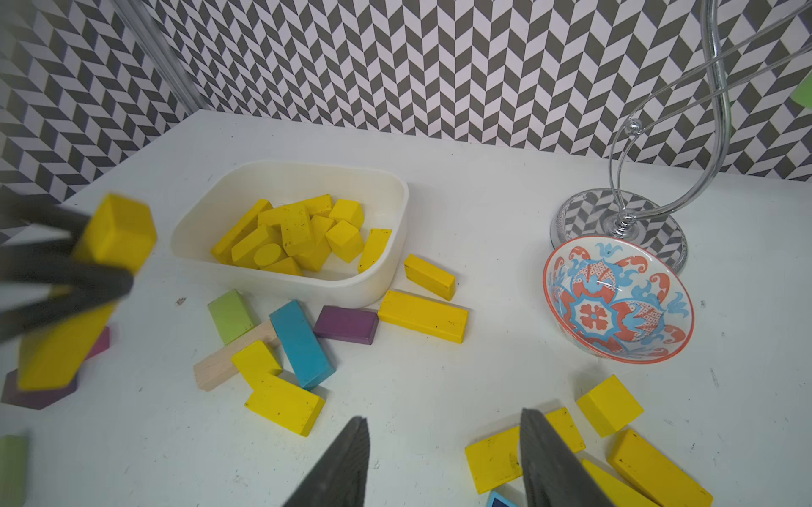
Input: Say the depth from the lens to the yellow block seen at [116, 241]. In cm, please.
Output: 12.5
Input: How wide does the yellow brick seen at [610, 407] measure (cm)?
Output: 3.9
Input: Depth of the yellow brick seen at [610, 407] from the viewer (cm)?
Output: 22.5
